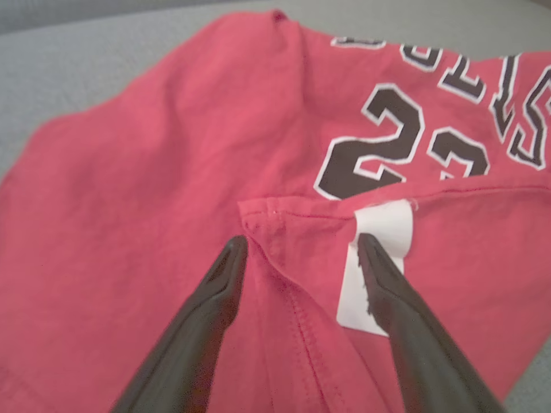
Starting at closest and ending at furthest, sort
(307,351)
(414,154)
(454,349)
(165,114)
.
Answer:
(454,349) → (307,351) → (165,114) → (414,154)

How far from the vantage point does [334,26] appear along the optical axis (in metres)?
0.249

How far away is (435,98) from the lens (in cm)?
15.8

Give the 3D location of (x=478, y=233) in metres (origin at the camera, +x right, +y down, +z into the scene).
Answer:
(0.095, 0.013, 0.122)

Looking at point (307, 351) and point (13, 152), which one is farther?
point (13, 152)

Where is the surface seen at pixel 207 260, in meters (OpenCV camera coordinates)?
(-0.028, 0.023, 0.118)

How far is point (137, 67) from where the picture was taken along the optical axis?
0.195 meters

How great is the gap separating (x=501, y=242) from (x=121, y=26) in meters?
0.299

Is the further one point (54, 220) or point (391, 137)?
point (391, 137)

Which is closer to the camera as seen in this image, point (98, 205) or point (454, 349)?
point (454, 349)

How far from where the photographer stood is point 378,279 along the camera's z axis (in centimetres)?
8.0

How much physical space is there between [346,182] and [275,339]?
0.080m

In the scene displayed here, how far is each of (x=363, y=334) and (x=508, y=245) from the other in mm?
86

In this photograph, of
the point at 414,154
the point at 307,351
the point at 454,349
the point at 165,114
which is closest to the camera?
the point at 454,349

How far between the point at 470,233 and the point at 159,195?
13.9 cm

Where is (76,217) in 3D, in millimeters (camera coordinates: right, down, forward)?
(-73, 4, 108)

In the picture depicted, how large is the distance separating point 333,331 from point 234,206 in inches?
2.57

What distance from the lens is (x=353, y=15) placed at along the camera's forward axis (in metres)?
0.268

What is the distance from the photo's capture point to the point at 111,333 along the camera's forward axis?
10.0cm

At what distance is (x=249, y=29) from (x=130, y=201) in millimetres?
94

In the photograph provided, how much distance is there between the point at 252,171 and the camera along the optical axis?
127mm

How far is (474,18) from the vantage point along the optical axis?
30.3 centimetres

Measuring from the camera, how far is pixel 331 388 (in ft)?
0.299
